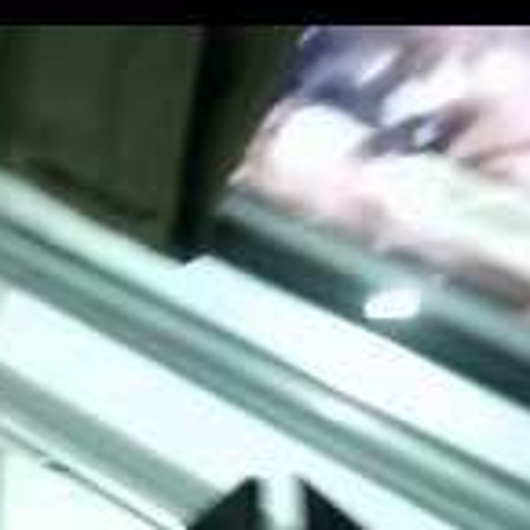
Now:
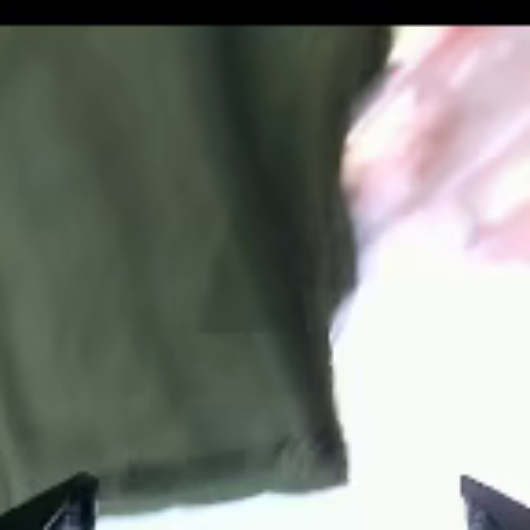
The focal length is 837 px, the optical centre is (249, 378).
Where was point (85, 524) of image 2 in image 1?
on the gripper
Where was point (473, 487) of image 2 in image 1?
on the gripper
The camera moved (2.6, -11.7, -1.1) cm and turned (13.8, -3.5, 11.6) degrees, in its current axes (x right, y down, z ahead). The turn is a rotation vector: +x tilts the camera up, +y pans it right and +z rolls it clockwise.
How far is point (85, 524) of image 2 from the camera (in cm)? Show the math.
Same point in image 1: it moves with the camera, so can't triangulate
Estimated depth ~ 18.7 cm
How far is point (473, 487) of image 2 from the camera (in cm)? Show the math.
Same point in image 1: it moves with the camera, so can't triangulate
Estimated depth ~ 18.6 cm
